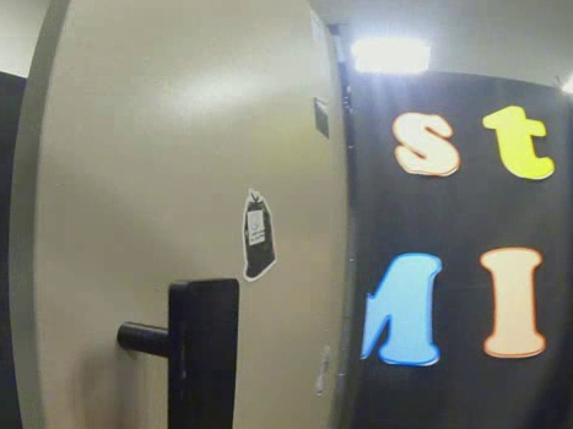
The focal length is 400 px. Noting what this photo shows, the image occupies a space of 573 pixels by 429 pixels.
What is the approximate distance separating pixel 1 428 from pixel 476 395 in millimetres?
1274

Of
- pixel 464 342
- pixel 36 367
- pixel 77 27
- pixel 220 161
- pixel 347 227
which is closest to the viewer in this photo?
pixel 36 367

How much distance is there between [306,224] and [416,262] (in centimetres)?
67.1

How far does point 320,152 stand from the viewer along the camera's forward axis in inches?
13.12

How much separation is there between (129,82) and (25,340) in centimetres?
10.7

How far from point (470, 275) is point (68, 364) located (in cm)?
90.8

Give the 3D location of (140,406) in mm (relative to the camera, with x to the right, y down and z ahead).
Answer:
(-50, 75, 114)

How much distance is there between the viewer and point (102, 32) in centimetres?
11.9

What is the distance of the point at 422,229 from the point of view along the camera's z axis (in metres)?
0.911

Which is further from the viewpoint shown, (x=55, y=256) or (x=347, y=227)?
(x=347, y=227)

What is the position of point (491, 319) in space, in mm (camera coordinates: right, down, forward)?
(486, 231, 795)

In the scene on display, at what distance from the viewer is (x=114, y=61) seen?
124 millimetres

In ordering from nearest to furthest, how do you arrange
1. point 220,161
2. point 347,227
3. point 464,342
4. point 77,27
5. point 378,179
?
point 77,27 → point 220,161 → point 347,227 → point 464,342 → point 378,179

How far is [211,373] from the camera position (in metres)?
0.107

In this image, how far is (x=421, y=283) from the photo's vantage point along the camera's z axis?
0.857 meters

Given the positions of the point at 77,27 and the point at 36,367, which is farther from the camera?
the point at 77,27

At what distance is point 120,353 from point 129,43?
0.132 meters

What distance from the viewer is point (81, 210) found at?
0.346 feet

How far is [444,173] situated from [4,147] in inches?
47.03

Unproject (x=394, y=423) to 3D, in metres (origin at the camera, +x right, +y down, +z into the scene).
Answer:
(0.268, 0.497, 0.738)

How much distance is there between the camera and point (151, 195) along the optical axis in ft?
0.449

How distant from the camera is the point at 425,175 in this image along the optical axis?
0.968 metres

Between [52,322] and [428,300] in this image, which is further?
[428,300]
